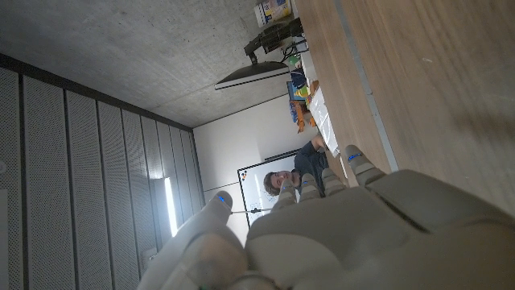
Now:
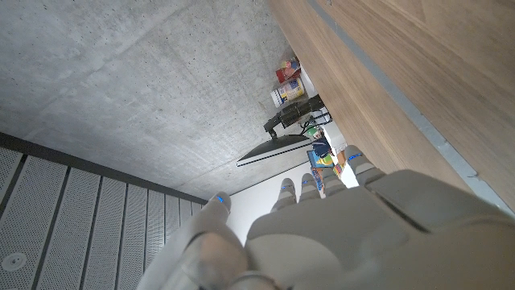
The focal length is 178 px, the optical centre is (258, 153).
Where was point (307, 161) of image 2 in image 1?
[286, 93]
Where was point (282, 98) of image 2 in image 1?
[267, 16]
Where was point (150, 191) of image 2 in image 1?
[123, 110]
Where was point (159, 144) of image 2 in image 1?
[127, 58]
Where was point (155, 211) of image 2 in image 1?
[132, 131]
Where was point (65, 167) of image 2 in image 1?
[15, 74]
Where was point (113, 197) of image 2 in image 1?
[84, 114]
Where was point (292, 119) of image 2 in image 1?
[272, 43]
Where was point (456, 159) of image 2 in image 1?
[365, 83]
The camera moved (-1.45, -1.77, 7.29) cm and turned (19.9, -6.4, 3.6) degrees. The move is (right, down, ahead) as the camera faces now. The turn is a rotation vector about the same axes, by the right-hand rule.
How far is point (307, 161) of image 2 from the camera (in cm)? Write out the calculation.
In image 1: (286, 93)
Lens distortion: small
Without the rotation = (286, 93) rotated by (-19.9, 6.4, -3.6) degrees = (303, 154)
Shift in y = 154 - 161 = -7 px, too small to triangulate
Depth by eye ≈ 242.3 cm
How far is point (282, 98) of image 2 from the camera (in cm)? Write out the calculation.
In image 1: (267, 16)
Lens distortion: small, but non-square pixels can throw off triangulation
Depth by eye ≈ 122.3 cm
